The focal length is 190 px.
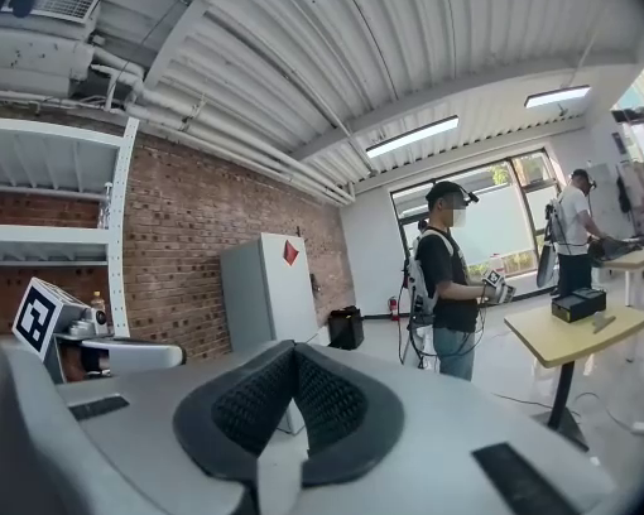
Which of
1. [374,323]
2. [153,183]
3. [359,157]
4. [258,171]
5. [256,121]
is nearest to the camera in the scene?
[153,183]

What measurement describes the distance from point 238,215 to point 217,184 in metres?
0.365

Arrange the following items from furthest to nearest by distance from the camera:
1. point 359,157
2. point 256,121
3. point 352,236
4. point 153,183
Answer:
1. point 352,236
2. point 359,157
3. point 256,121
4. point 153,183

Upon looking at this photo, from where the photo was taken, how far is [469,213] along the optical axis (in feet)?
10.512

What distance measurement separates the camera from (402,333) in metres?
2.819

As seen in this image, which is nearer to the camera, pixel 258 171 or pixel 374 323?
pixel 258 171

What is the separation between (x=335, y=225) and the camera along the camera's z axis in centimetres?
387.5

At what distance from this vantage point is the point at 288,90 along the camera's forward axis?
1419 millimetres

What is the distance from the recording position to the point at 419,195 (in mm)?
3692

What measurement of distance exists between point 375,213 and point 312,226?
5.305 ft

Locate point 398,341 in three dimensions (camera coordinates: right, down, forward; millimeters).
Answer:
(1117, 1209, 2594)

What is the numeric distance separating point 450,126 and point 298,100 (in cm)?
173.5

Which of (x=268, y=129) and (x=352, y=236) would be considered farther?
(x=352, y=236)

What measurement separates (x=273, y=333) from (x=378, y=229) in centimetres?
330.4

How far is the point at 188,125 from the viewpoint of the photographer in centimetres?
109.6

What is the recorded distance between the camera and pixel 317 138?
2223mm

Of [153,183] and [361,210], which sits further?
[361,210]

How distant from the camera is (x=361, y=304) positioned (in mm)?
4034

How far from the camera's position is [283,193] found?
253.1 cm

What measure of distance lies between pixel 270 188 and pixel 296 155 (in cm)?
60.0

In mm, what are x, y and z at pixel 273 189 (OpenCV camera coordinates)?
(-628, -890, 2350)

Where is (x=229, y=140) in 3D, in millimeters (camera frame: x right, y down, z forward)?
(-844, -1095, 1466)

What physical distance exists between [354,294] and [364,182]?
7.825 feet
